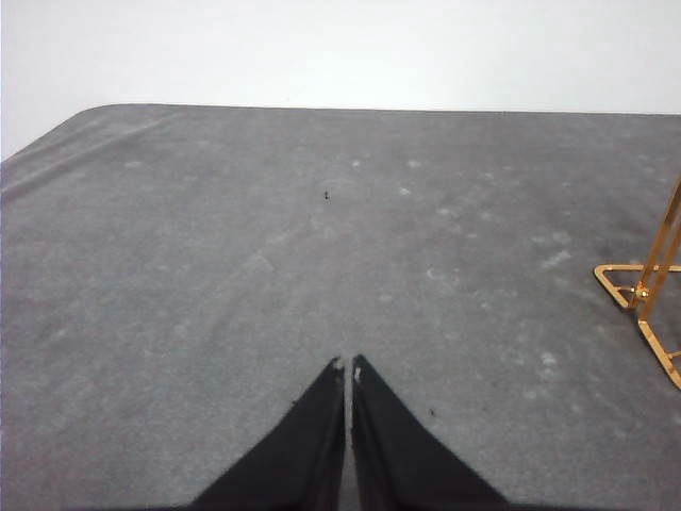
Tell me if the spot at pixel (51, 385) is farther away than the spot at pixel (369, 294). (Y/N) -> N.
What's the z-distance of the spot at pixel (45, 128) from the camera? No need to be exact. Answer in a sentence. -> The spot at pixel (45, 128) sits about 72 cm away.
how far between the spot at pixel (382, 80) and the spot at pixel (51, 385)
No need to be exact. Tell me briefly. -> Looks like 58 cm.
Which has more distance from the camera: the spot at pixel (396, 480) or the spot at pixel (154, 55)? Tell me briefly. -> Looks like the spot at pixel (154, 55).
Report the depth value at the spot at pixel (576, 364). No need to be exact. Answer in a sentence. -> It's about 29 cm away.
